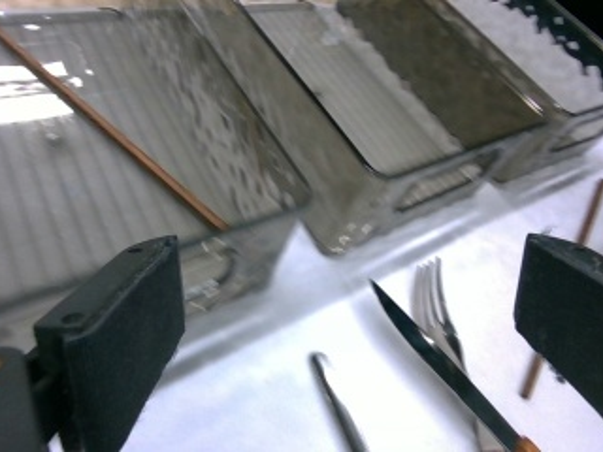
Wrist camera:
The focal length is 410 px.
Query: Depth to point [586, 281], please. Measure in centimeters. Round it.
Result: 7cm
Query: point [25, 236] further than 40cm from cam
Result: nope
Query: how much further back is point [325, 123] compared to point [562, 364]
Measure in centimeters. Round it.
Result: 12cm
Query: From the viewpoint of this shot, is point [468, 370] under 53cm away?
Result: yep
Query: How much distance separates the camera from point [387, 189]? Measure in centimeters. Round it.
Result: 19cm
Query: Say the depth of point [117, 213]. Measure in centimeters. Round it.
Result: 22cm
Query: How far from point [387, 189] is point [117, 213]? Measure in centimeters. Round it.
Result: 14cm
